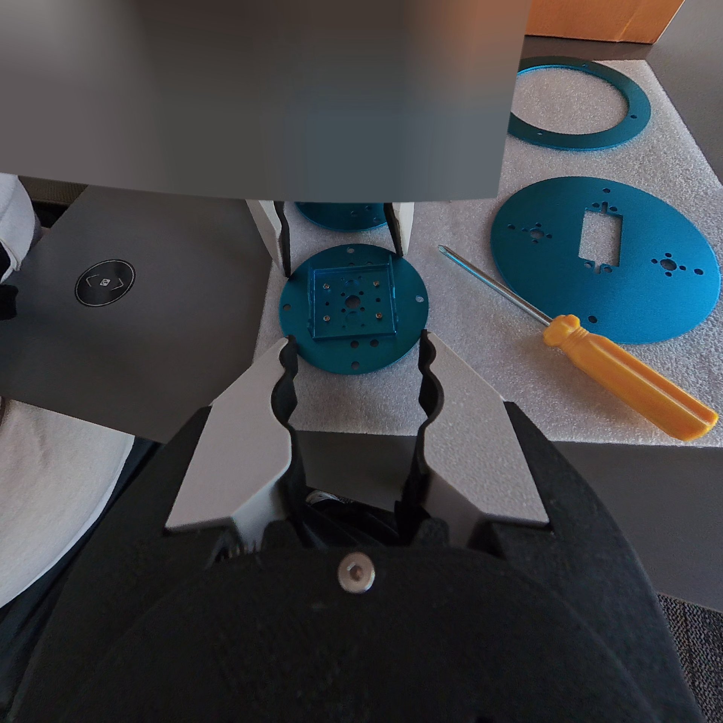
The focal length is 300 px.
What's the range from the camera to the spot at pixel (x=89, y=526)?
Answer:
23.6 cm.
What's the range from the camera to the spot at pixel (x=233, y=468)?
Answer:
7.2 cm.
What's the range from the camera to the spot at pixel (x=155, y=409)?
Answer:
15.1 cm.
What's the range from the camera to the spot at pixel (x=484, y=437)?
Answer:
8.0 cm.
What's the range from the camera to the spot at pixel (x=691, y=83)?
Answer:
24.2 cm.
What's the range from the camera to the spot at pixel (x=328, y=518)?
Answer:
13.8 cm.
